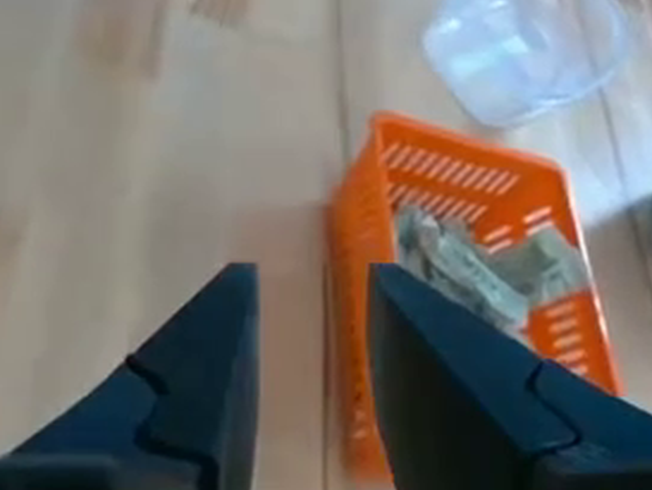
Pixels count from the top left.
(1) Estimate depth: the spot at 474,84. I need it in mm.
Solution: It's about 462 millimeters away.
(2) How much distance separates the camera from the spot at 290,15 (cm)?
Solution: Its depth is about 40.9 centimeters.
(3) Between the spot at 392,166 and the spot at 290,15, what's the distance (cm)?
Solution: Looks like 11.4 centimeters.
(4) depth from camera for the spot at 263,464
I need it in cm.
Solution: Roughly 30.0 centimeters.
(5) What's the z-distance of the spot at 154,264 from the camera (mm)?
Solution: Close to 307 millimeters.
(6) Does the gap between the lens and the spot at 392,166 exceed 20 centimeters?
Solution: yes
